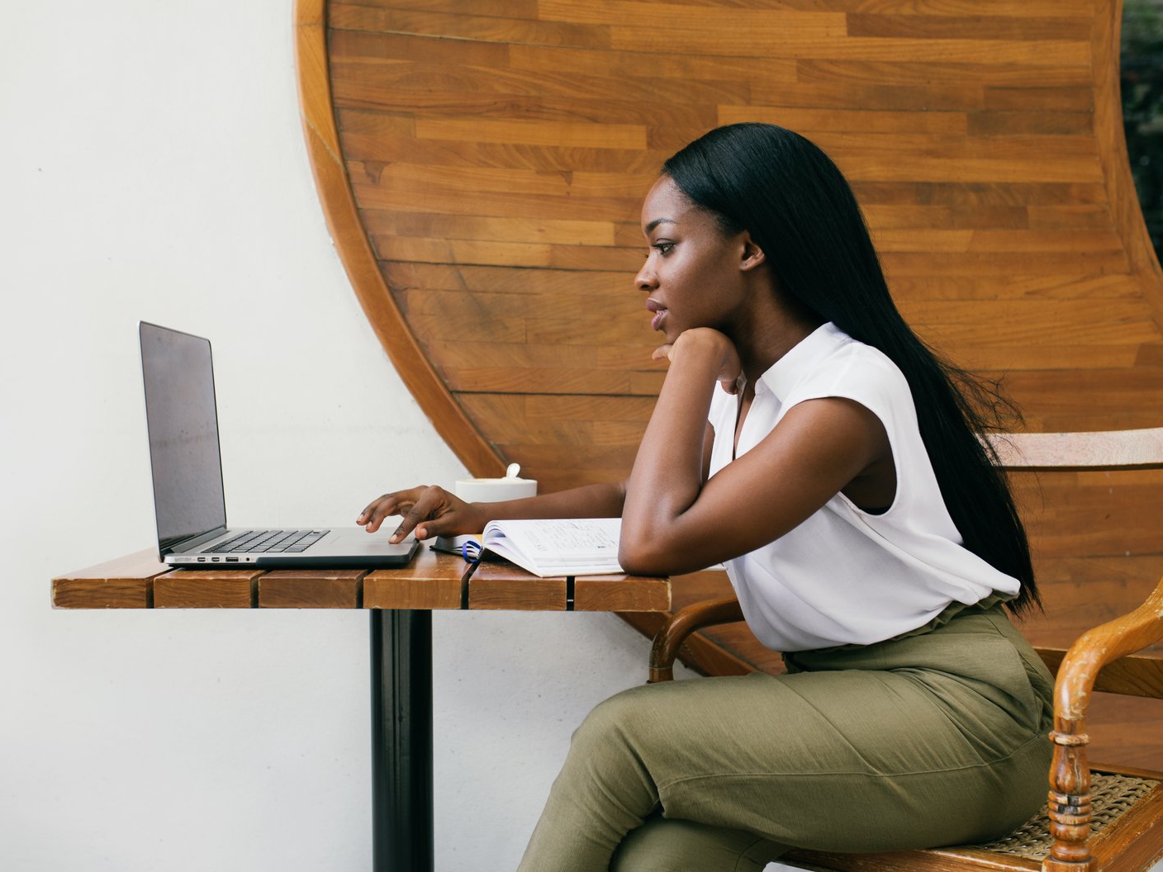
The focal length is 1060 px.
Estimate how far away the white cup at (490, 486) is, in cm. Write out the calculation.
Edges: (454, 493), (535, 480)
True size ≈ 12.1 cm
Apparent size = √((535 − 454)² + (493 − 480)²) = 82 px
Distance = focal length × true size / apparent size = 1060 × 12.1 / 82 = 156.4 cm
